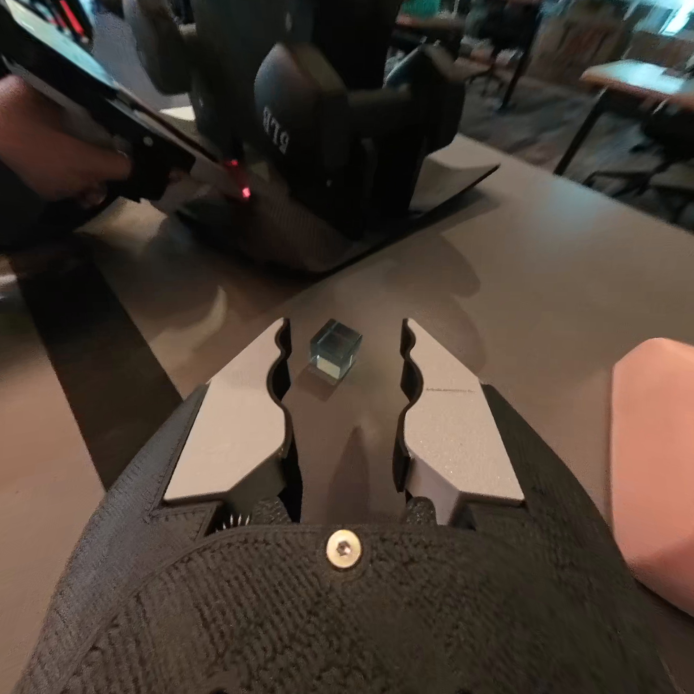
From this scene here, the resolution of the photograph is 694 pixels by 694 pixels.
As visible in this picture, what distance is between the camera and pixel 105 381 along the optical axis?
173mm

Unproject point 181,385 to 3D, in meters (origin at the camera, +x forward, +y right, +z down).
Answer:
(0.177, -0.100, 0.023)

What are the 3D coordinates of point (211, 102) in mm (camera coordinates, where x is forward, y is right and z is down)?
(330, -153, -277)

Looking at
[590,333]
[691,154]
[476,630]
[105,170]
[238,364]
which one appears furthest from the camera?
[691,154]

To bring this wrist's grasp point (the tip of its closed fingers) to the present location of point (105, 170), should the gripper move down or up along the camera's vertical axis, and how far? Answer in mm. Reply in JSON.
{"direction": "up", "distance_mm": 111}

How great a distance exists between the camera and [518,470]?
0.219 feet

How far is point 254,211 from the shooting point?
0.282 metres

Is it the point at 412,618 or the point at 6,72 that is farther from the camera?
the point at 6,72

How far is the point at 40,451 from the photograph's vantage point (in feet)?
0.484

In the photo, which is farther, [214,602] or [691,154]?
[691,154]

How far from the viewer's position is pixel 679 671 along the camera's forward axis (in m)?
0.122

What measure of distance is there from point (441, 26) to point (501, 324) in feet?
9.317

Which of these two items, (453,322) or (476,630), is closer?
(476,630)

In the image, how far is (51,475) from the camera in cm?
14.2

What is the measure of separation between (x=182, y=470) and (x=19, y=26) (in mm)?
246

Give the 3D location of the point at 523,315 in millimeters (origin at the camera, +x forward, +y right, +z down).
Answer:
(246, 149, -27)

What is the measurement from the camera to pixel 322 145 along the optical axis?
19.0cm

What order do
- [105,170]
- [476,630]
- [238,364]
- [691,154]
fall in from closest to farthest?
[476,630] < [238,364] < [105,170] < [691,154]

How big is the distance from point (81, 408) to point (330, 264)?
0.627ft

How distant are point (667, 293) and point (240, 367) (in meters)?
0.401

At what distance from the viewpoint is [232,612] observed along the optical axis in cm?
4.3

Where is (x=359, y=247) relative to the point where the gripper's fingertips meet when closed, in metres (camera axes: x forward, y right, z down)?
(0.115, 0.012, -0.078)

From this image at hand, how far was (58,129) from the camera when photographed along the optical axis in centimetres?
18.4

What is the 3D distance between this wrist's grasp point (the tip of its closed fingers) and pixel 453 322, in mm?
117

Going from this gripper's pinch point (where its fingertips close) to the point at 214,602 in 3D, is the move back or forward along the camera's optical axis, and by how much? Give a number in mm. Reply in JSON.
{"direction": "back", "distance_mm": 109}

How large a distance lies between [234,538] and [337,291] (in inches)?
8.06

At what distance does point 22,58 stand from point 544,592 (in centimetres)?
29.8
